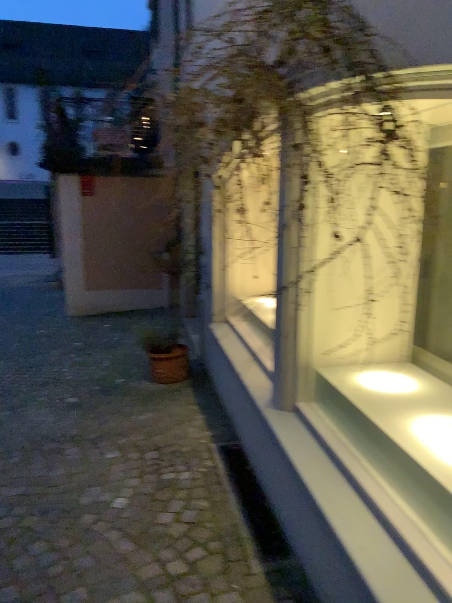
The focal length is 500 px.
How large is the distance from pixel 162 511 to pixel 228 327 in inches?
57.4

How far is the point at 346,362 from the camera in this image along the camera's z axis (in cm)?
232

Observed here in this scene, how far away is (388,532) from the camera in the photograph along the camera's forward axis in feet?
4.64

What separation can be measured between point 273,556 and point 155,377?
244 cm

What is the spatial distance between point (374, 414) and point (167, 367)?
271cm

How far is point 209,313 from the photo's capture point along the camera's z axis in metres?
3.98

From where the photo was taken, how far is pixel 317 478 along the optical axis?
1.77 metres

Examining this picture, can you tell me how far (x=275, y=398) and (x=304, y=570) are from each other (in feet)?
2.38

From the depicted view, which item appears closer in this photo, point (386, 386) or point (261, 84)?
point (261, 84)

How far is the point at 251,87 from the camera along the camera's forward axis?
1595 mm

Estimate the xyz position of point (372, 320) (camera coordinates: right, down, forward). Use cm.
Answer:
(69, 12, 234)

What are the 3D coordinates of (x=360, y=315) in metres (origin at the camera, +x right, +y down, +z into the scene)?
(0.63, 0.10, 2.31)

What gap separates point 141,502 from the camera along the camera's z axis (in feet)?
8.05

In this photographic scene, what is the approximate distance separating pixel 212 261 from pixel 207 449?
4.76 feet

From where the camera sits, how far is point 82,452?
10.1ft

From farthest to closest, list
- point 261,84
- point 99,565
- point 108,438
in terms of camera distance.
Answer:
point 108,438
point 99,565
point 261,84

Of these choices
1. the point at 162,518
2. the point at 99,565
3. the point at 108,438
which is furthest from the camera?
the point at 108,438

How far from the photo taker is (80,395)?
4.16m

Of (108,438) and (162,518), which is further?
(108,438)

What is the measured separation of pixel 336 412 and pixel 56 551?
4.36ft

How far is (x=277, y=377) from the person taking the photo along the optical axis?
231 centimetres

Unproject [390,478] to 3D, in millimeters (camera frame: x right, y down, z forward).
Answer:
(528, 584, 1593)
